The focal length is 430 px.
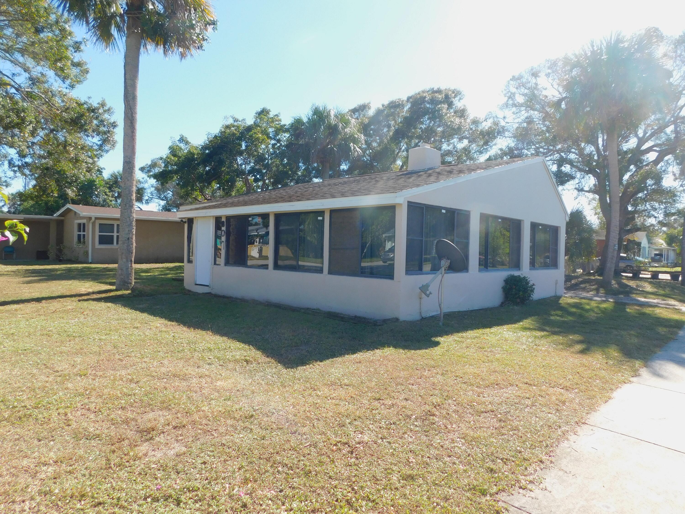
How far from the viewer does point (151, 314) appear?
898 centimetres

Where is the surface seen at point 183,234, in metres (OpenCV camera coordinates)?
(-9.98, -1.38, 26.77)

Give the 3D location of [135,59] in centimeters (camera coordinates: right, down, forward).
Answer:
(-589, -564, 1216)

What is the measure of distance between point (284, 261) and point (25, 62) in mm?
14511

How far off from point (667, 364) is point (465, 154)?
2383 cm

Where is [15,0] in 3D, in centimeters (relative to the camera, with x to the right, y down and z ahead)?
(-1061, -834, 1385)

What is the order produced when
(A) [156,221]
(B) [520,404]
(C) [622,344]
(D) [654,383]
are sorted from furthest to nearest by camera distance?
1. (A) [156,221]
2. (C) [622,344]
3. (D) [654,383]
4. (B) [520,404]

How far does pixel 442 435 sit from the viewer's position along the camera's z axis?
371cm

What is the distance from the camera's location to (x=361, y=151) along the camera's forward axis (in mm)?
21594

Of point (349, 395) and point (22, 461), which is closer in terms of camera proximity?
point (22, 461)

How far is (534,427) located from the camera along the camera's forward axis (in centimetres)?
394

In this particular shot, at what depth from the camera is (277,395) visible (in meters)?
4.53

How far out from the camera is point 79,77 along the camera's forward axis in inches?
699

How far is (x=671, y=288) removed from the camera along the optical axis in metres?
18.7

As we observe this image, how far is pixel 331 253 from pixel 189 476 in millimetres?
6701

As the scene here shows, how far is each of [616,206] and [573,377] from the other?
1583cm

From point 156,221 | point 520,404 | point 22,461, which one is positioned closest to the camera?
point 22,461

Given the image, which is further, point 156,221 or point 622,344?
point 156,221

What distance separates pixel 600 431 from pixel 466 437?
4.41 ft

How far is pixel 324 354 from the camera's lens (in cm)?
620

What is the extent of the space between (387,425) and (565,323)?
720 centimetres

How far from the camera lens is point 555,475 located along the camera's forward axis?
3.17 metres

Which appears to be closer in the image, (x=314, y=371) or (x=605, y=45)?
(x=314, y=371)
